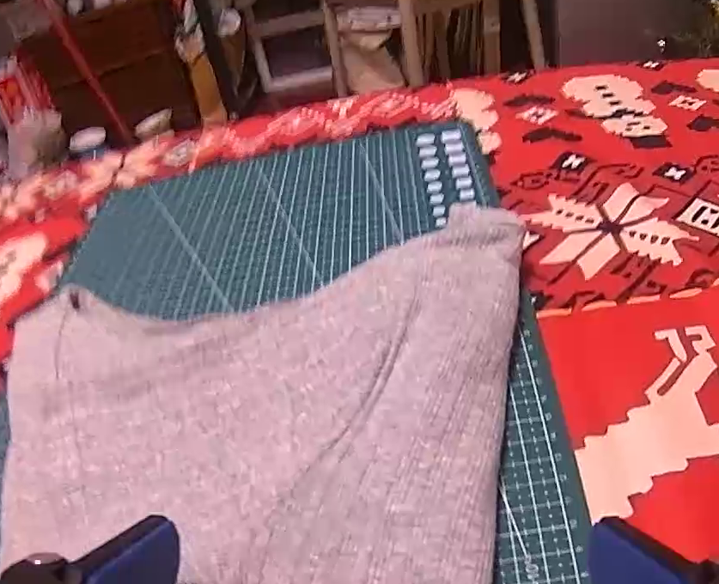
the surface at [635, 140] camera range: 412mm
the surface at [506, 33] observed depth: 1764mm
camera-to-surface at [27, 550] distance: 221mm
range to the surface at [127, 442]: 252mm
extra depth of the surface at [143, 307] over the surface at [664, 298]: 76mm
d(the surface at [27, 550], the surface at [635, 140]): 437mm
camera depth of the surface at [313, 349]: 274mm
